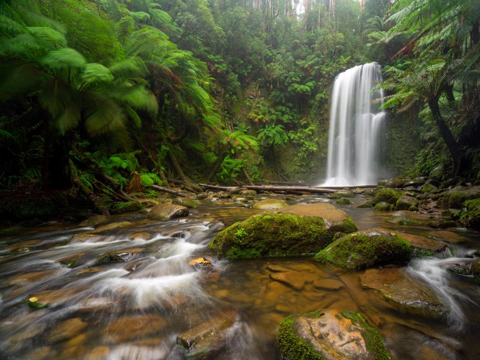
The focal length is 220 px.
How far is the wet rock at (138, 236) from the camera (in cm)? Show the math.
Opposite edges: (130, 236), (150, 236)
True span ≈ 34.5 cm
Span in pixels = 150 − 130 = 20 px
Depth = focal length × true span ÷ span in pixels = 220 × 34.5 ÷ 20 = 379.5 cm
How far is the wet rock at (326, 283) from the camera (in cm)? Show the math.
Opposite edges: (312, 283), (343, 285)
True span ≈ 29.3 cm
Span in pixels = √((343 − 312)² + (285 − 283)²) = 31 px
Depth = focal length × true span ÷ span in pixels = 220 × 29.3 ÷ 31 = 207.9 cm
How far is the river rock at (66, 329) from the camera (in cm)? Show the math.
Opposite edges: (46, 337), (86, 323)
True span ≈ 29.9 cm
Span in pixels = √((86 − 46)² + (337 − 323)²) = 42 px
Depth = focal length × true span ÷ span in pixels = 220 × 29.9 ÷ 42 = 156.6 cm
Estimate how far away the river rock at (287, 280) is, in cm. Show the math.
Opposite edges: (271, 273), (303, 286)
True span ≈ 34.9 cm
Span in pixels = √((303 − 271)² + (286 − 273)²) = 35 px
Depth = focal length × true span ÷ span in pixels = 220 × 34.9 ÷ 35 = 219.4 cm
